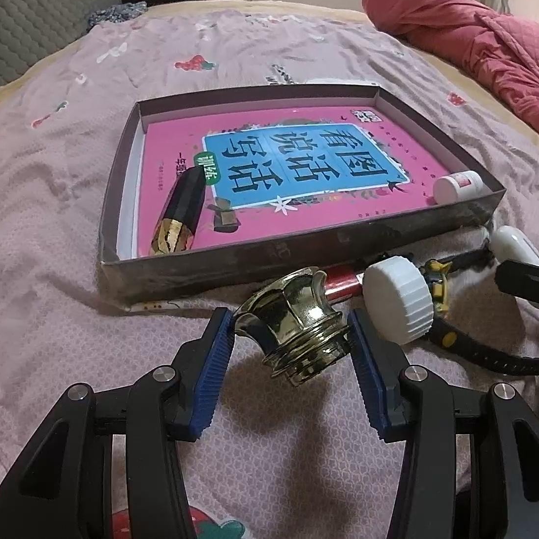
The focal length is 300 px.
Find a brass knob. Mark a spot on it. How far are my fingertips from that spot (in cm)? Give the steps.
Where the fingertips would meet: pixel (292, 316), depth ≈ 13.1 cm
Brass knob: pixel (294, 325), depth ≈ 10.1 cm
Ahead = object depth - fingertip depth = 10.1 - 13.1 = -3.0 cm
Right of the fingertips ≈ 0.0 cm
Down from the fingertips ≈ -0.5 cm
Distance = √(ahead² + right² + down²) = √((-3.0)² + 0.0² + (-0.5)²) = 3.0 cm
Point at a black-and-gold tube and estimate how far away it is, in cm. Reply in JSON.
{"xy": [180, 214], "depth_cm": 17.2}
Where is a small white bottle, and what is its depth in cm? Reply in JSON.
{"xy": [459, 185], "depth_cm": 21.5}
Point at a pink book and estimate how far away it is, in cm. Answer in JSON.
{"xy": [299, 165], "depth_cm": 25.2}
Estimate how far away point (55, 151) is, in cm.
24.0
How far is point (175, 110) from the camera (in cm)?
29.4
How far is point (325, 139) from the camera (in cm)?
29.2
